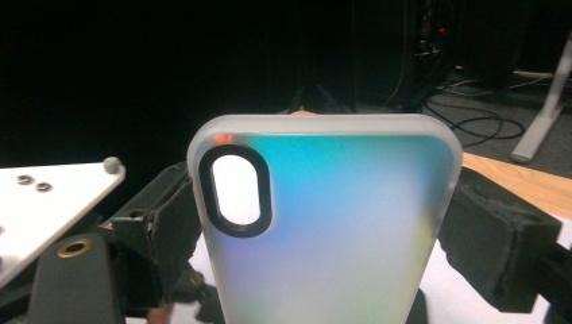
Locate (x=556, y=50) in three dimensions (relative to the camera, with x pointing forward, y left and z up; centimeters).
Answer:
(159.5, -148.1, 60.5)

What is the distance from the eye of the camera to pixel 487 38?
1483 millimetres

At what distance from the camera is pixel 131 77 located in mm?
989

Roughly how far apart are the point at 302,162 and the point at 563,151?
1.65 metres

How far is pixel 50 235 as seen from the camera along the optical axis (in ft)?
0.31

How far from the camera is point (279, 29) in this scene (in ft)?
4.65

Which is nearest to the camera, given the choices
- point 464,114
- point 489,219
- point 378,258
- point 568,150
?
point 489,219

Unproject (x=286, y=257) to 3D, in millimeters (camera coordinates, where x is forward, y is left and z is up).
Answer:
(92, 0, -30)

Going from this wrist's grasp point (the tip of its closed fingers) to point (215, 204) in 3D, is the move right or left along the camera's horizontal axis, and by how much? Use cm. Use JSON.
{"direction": "left", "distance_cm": 2.9}

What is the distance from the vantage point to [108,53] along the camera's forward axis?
0.91 metres

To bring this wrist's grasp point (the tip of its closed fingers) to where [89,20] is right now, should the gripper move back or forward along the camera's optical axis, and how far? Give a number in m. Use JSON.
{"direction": "forward", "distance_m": 0.728}

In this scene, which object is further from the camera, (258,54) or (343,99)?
(343,99)

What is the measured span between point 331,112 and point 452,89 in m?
0.82

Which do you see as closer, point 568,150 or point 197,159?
point 197,159

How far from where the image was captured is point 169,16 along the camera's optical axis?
1.03 m

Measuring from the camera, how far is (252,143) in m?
0.07

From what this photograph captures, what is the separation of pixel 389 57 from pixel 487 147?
62.0 cm

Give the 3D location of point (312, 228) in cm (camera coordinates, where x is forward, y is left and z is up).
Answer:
(8.7, -0.8, -2.0)

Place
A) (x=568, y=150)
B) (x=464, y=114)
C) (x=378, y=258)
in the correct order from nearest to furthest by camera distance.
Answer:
(x=378, y=258)
(x=568, y=150)
(x=464, y=114)

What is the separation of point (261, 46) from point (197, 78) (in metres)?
0.38

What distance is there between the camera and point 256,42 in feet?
4.52

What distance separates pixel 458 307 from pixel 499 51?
158.3cm

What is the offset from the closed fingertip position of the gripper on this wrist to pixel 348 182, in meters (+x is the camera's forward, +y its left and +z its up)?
(-0.033, -0.008, 0.001)

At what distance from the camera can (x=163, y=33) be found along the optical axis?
1.04 metres

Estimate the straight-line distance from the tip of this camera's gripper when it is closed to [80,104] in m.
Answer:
1.03

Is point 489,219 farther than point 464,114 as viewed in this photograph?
No
